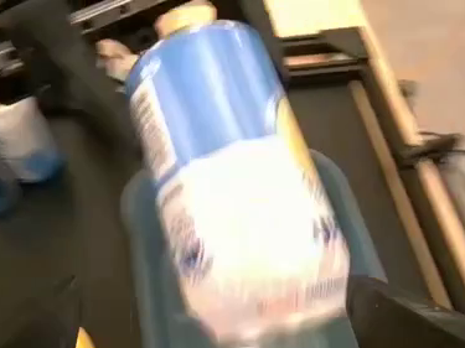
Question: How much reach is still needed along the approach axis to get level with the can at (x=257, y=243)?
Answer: 2.5 centimetres

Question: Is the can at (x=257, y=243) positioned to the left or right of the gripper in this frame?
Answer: right

